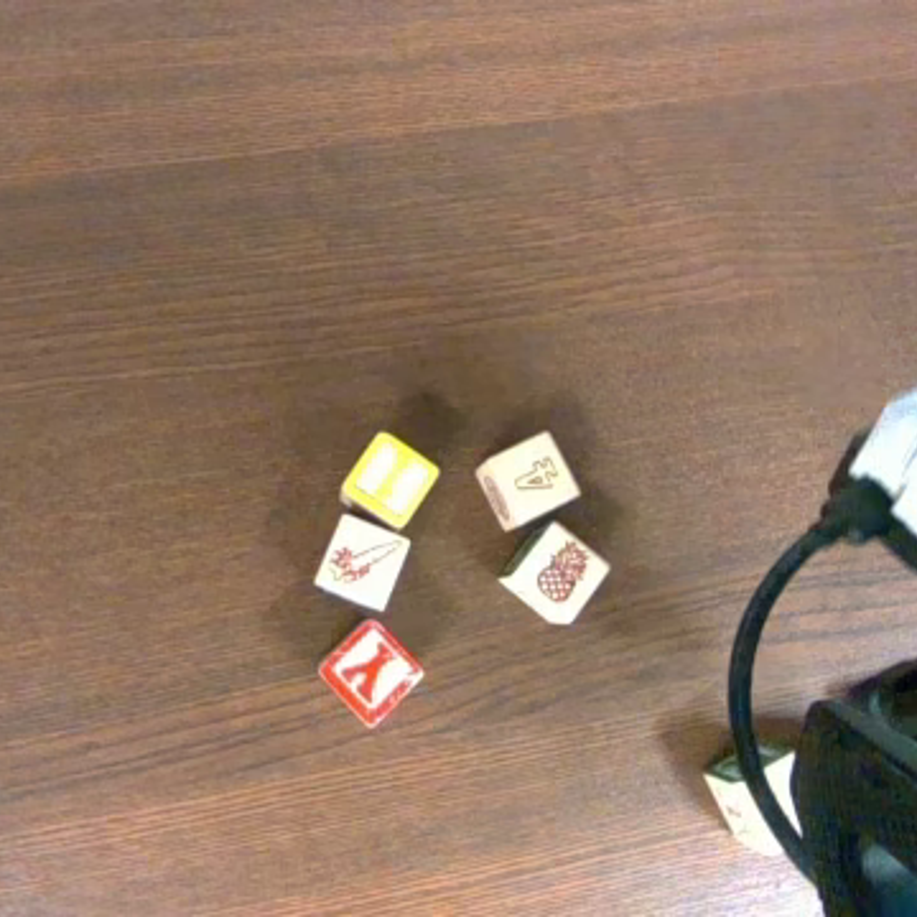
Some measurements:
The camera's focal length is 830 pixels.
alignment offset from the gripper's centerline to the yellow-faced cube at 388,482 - 0.3 centimetres left, 8.5 centimetres down.
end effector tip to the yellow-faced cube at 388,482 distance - 24.3 centimetres.
